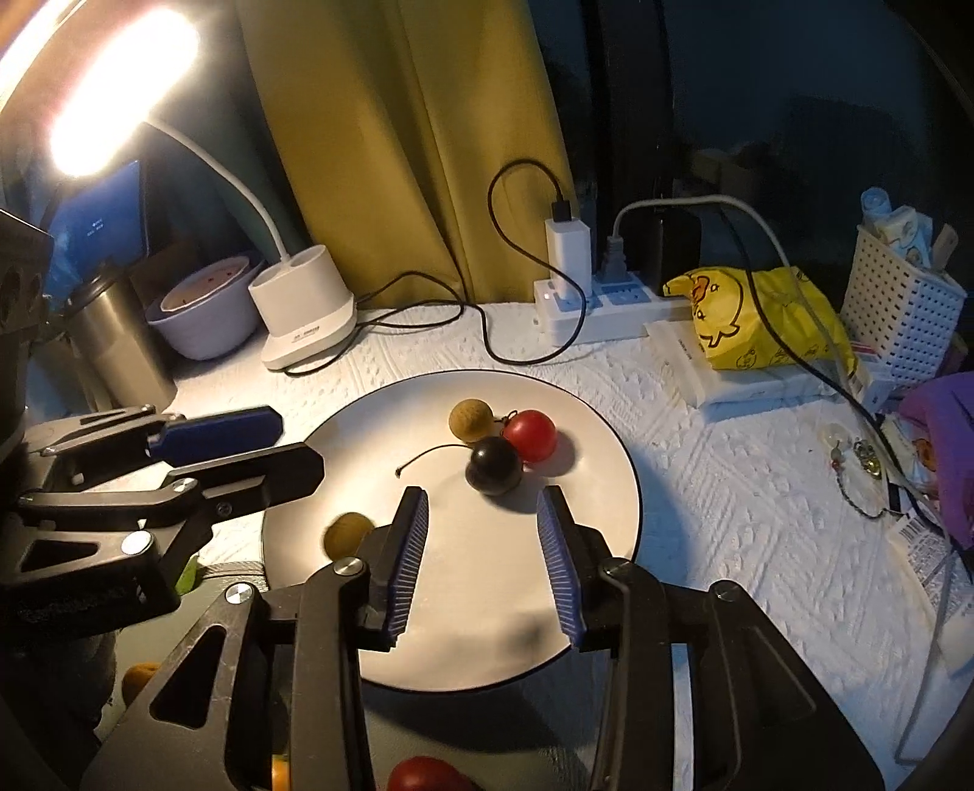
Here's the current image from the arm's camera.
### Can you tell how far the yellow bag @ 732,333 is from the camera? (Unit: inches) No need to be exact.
Depth: 8 in.

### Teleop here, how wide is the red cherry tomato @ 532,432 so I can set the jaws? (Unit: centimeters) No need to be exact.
Probably around 2 cm.

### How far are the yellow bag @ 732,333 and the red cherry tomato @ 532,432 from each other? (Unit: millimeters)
Somewhere around 141 mm.

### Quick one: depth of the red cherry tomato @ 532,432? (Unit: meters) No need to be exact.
I'd say 0.18 m.

